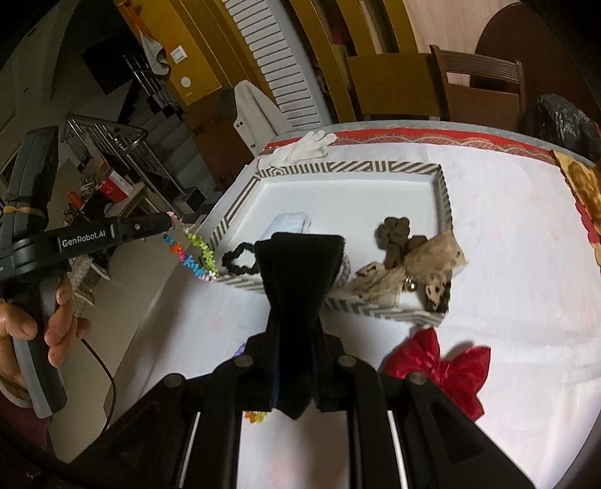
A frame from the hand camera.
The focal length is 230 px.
Query: Give me the range from the camera to the red bow at pixel (x=447, y=365).
Result: 5.9 inches
Query: In three-dimensional space, how far apart are the tray at pixel (x=349, y=167) and the black velvet bow at pixel (x=296, y=286)?
Result: 11.4 inches
Query: Which has the larger depth value, the leopard bow at pixel (x=409, y=274) or the black velvet bow at pixel (x=296, y=286)?
Result: The leopard bow
